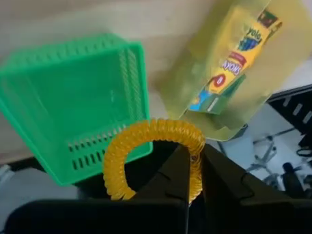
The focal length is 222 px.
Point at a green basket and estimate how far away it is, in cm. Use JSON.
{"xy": [72, 112], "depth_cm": 25.9}
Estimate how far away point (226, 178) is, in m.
0.071
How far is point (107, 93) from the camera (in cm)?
26.2
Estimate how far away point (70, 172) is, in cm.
24.5
